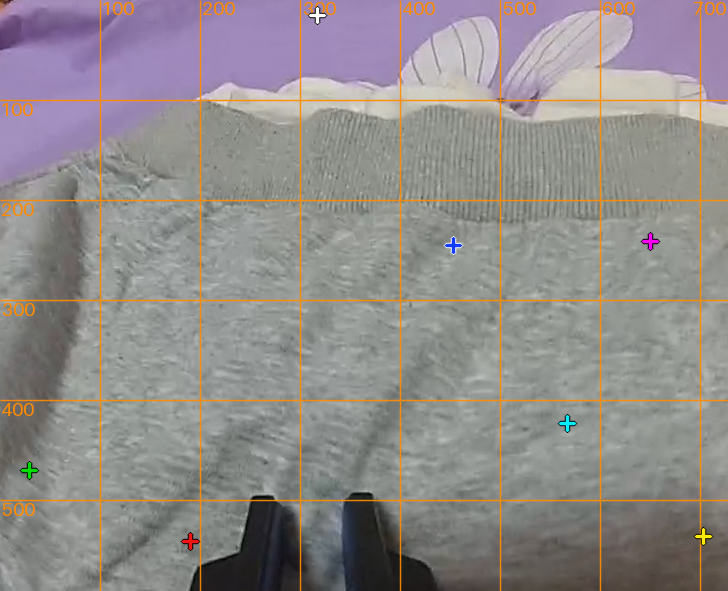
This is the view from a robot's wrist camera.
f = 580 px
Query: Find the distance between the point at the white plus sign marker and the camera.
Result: Around 0.34 meters
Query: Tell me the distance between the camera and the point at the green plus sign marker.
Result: Around 0.14 meters
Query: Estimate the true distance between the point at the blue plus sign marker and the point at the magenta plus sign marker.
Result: Around 0.05 meters
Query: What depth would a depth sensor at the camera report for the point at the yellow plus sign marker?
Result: Around 0.09 meters
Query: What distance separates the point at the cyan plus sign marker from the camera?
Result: Around 0.11 meters
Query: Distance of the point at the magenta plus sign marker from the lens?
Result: Around 0.14 meters
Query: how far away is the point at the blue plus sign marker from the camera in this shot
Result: Around 0.16 meters
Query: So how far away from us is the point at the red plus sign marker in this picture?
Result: Around 0.12 meters
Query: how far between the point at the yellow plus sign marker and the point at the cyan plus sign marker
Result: Around 0.04 meters
